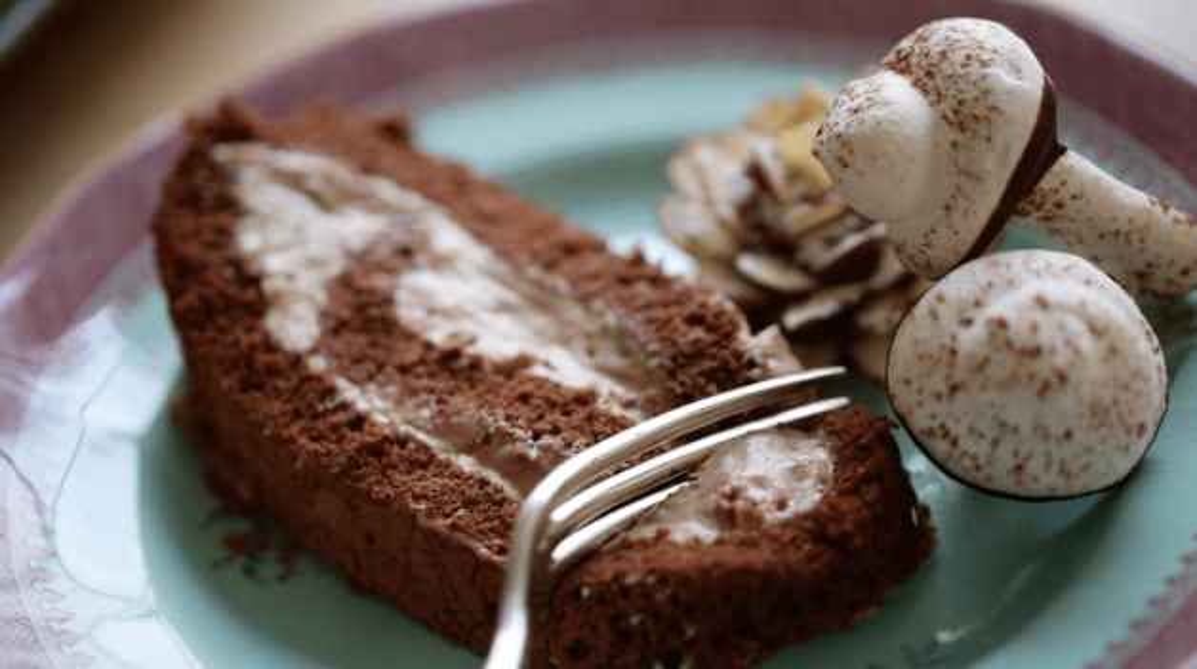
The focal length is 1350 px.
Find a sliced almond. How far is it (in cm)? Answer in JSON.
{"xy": [774, 273], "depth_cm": 19.2}
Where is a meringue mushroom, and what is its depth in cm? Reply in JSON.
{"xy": [1028, 376], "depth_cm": 14.6}
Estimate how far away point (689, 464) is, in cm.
16.1
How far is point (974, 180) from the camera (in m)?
0.156
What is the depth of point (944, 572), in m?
0.162
